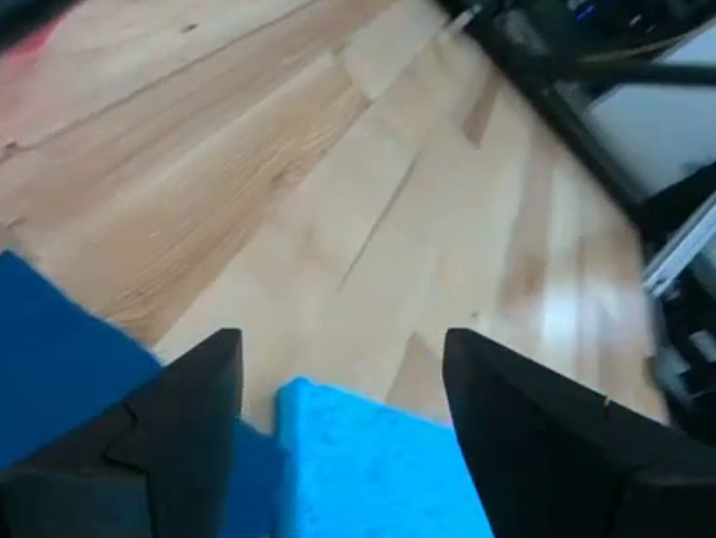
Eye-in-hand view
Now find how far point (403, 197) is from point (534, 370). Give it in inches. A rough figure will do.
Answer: I'd say 10 inches.
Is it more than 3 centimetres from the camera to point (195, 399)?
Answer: Yes
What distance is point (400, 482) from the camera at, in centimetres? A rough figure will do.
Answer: Estimated at 20 centimetres.
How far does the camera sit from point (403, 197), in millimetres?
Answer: About 340 millimetres.
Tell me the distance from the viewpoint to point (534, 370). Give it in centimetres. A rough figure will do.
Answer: Roughly 9 centimetres.
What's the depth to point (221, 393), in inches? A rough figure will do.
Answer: Maybe 3 inches.
